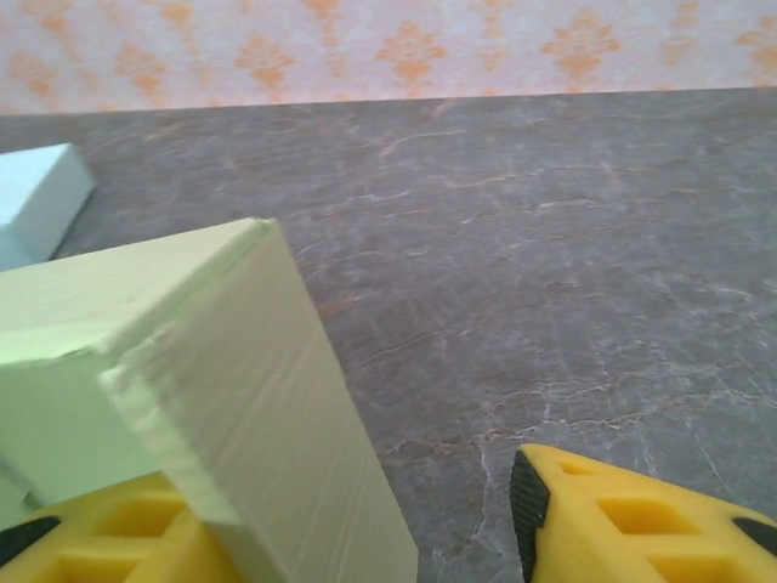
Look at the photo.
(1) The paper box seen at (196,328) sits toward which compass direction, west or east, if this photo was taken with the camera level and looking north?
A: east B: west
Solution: B
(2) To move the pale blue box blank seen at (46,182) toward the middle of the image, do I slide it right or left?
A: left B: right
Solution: B
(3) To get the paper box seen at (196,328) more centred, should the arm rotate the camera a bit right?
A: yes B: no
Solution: B
